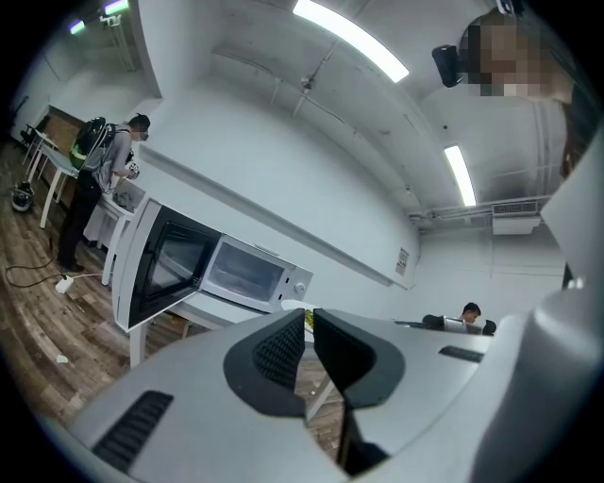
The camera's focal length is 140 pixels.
- closer to viewer the microwave at pixel (241,274) vs pixel (219,159): The microwave at pixel (241,274)
- lens-to-pixel (301,140) distance: 184 cm
- pixel (258,300) / the microwave at pixel (241,274) distance: 24 cm
